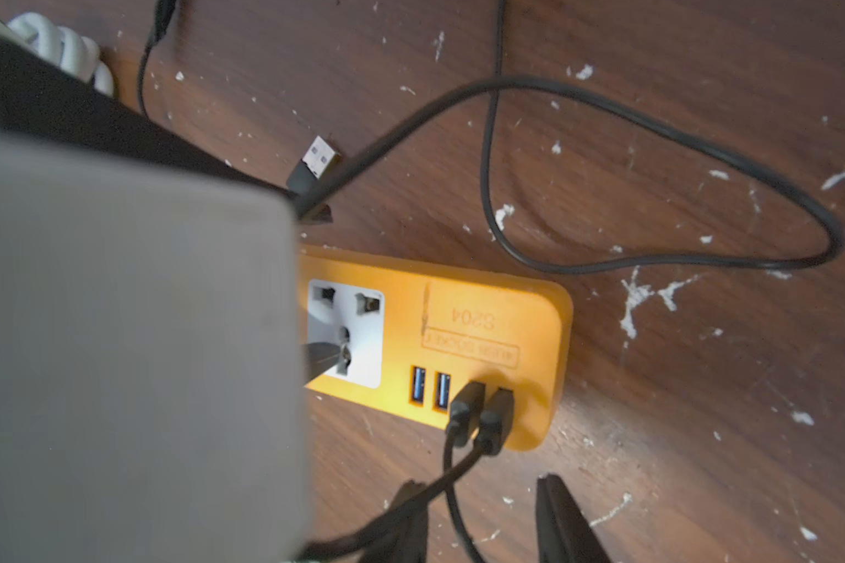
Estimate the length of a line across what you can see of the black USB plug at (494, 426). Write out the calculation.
True size ≈ 2.0 cm
Opposite edges: (489, 455), (502, 388)
Size in pixels = √((502 - 489)² + (455 - 388)²) = 68 px
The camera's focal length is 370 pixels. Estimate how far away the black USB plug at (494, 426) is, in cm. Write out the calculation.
Depth = focal length × true size / size in pixels = 370 × 2.0 / 68 = 10.9 cm
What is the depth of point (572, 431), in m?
0.14
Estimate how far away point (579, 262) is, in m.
0.13
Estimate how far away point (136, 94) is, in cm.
20.7
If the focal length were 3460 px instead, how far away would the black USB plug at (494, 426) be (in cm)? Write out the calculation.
Depth = focal length × true size / size in pixels = 3460 × 2.0 / 68 = 101.8 cm
